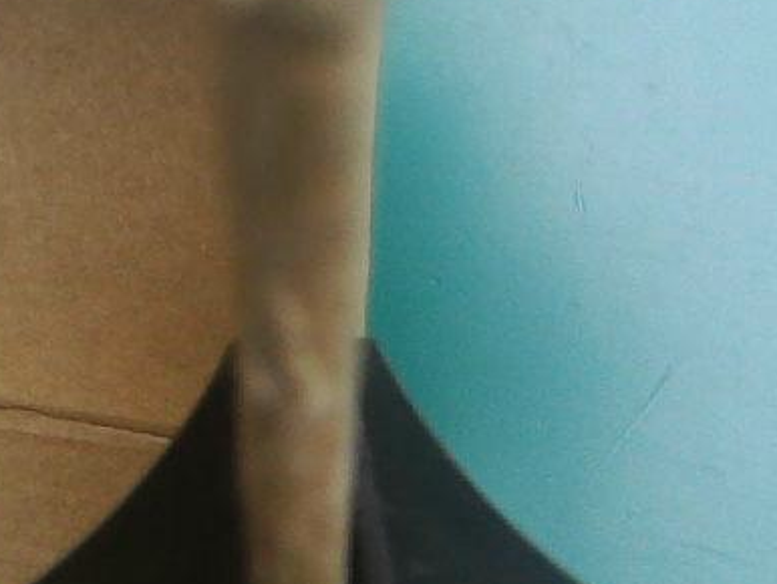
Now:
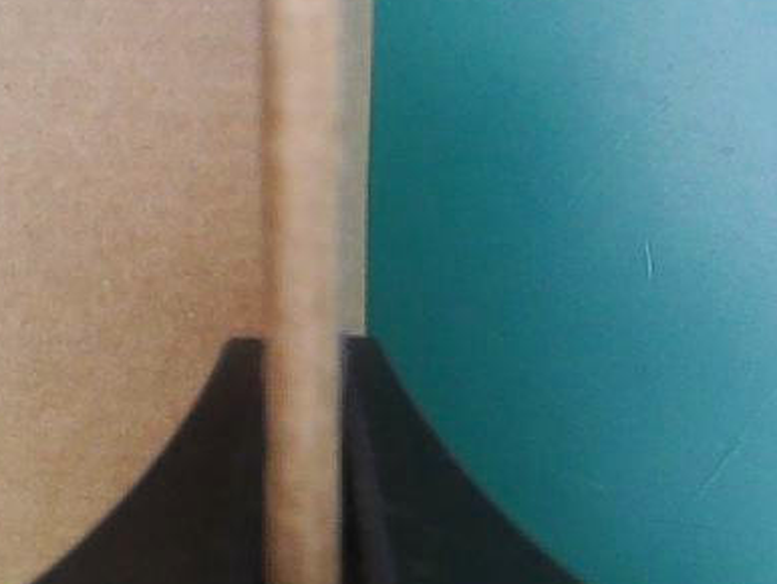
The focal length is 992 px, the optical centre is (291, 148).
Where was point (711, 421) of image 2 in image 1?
[653, 362]
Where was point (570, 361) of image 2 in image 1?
[514, 310]
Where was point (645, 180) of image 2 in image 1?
[583, 127]
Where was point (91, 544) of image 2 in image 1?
on the gripper
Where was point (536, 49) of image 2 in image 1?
out of view
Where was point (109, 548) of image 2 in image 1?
on the gripper
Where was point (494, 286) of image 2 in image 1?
[436, 239]
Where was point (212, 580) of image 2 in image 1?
on the gripper
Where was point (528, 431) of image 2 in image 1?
[474, 384]
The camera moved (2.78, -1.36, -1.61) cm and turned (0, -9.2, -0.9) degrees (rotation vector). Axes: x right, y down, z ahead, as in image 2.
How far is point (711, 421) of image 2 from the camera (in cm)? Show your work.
Same point in image 1: (653, 362)
Lens distortion: small
Corrected for the turn = (653, 362) rotated by (0, 9.2, 0.9) degrees = (843, 386)
Disparity in x = 843 - 711 = 132 px
Pixels from centre = 843 - 291 = 552 px
Depth = (focal length * move right - pixels from centre * move ahead) / disparity = (992 * 2.78 - 552 * (-1.61)) / 132 = (2757.76 - (-888.72)) / 132 = 3646.48 / 132 = 27.6 cm
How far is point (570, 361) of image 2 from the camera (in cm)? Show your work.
Same point in image 1: (514, 310)
Lens distortion: small
Corrected for the turn = (514, 310) rotated by (0, 9.2, 0.9) degrees = (686, 323)
Disparity in x = 686 - 570 = 116 px
Pixels from centre = 686 - 291 = 395 px
Depth = (focal length * move right - pixels from centre * move ahead) / disparity = (992 * 2.78 - 395 * (-1.61)) / 116 = (2757.76 - (-635.95)) / 116 = 3393.71 / 116 = 29.3 cm
